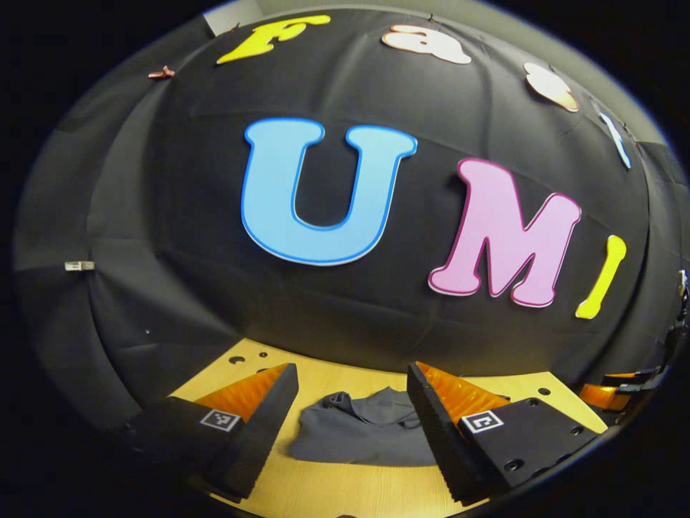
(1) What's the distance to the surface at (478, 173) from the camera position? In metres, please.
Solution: 0.359m
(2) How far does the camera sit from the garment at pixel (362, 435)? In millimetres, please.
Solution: 328mm
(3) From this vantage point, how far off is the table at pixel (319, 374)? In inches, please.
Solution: 20.7in
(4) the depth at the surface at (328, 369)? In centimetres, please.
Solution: 55.3cm
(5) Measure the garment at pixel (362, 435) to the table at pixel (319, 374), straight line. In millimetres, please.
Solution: 228mm
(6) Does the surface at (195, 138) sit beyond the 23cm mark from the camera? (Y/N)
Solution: Y
